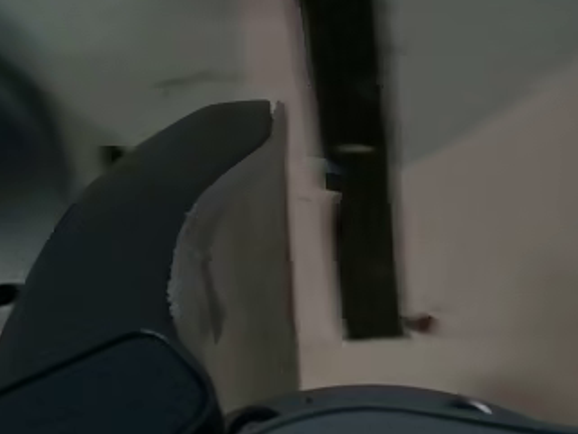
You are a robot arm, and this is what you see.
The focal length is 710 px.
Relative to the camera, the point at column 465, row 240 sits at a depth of 7.9 in.
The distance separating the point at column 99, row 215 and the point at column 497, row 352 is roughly 6.6 in.
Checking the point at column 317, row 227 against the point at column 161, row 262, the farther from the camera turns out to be the point at column 317, row 227.
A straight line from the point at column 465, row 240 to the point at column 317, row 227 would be 1.6 in long.
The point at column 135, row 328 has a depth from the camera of 3.0 in.
